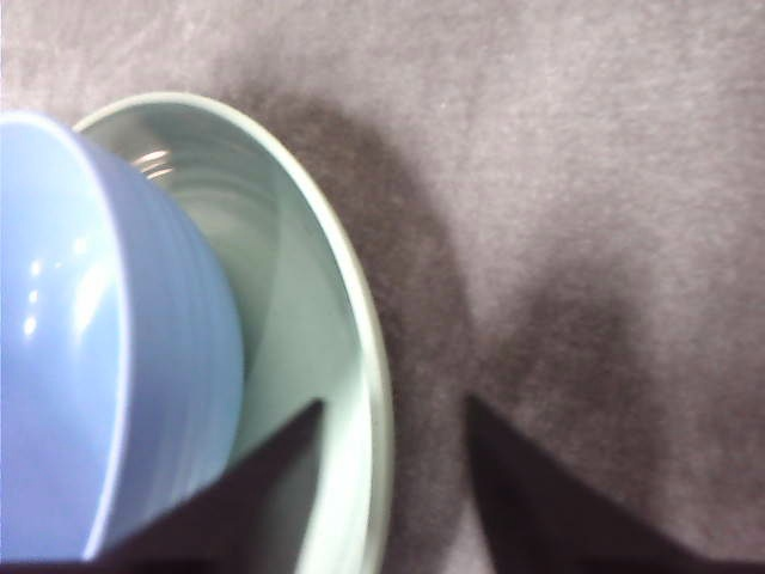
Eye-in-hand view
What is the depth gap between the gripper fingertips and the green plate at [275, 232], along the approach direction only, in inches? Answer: Approximately 2.3 inches.
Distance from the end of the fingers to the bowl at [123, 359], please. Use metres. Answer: I estimate 0.058 metres.
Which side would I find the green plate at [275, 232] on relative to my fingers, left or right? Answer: Going by the photo, left.
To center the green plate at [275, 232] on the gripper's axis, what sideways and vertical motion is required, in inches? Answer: It's 1.5 inches to the left and 1.0 inches up.
